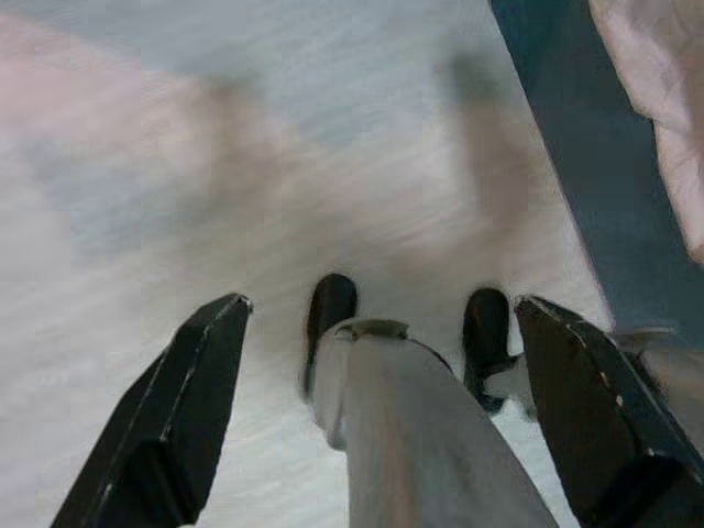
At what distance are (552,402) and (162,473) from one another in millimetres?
75

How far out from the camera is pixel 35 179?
614 mm

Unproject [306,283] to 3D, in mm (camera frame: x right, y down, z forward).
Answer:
(-66, 28, 622)

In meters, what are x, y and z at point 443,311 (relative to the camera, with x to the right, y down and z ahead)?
(0.130, 0.071, 0.644)

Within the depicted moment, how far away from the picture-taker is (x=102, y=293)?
1.976ft

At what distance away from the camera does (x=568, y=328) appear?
0.089 meters

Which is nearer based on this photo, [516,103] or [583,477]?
[583,477]

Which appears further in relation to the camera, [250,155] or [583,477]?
[250,155]

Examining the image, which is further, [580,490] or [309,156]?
[309,156]

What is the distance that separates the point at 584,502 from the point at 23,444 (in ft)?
2.442

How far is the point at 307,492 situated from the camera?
625 millimetres

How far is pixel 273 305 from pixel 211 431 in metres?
0.541

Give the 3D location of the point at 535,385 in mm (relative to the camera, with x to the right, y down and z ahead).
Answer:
(42, 28, 103)

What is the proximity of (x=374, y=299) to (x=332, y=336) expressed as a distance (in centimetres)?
26.5

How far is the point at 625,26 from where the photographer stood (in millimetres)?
469

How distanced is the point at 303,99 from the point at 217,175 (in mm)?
161

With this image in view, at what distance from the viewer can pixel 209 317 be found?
0.092 meters

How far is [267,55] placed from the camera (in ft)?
2.089

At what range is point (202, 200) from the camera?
61.8cm

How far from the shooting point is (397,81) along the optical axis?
2.076 feet
